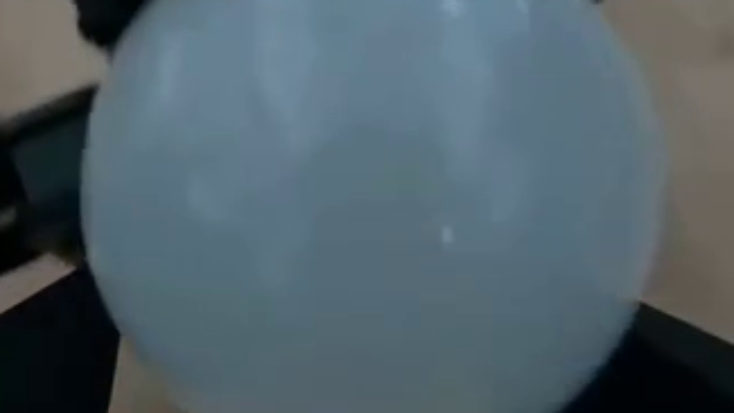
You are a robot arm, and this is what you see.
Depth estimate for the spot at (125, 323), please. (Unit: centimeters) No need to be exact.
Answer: 7 cm
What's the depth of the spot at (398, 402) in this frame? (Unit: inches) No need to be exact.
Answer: 3 in
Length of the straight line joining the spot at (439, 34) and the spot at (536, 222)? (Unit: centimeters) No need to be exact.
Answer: 2 cm
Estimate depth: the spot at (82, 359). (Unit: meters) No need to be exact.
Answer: 0.08 m
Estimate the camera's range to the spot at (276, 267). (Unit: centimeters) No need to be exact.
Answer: 7 cm
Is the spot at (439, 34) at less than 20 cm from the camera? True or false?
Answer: True
